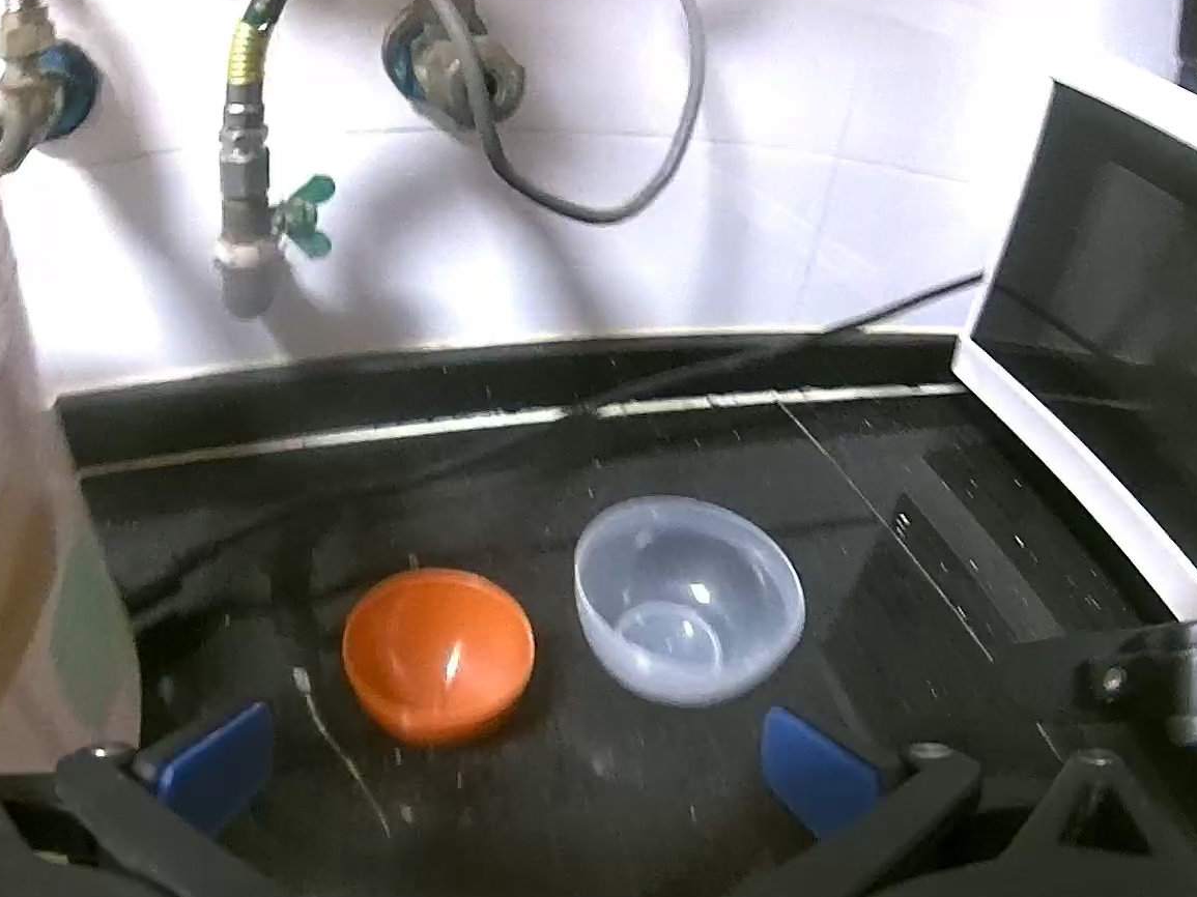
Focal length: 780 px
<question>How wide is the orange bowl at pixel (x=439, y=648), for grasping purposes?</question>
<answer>0.064 metres</answer>
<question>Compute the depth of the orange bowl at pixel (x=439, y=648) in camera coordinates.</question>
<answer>0.283 metres</answer>
